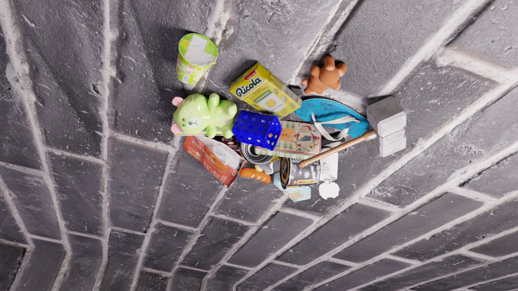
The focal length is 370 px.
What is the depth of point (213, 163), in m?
1.262
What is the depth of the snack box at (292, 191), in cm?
146.8
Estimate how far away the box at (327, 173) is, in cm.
127.9
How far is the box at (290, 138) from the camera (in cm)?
116.0
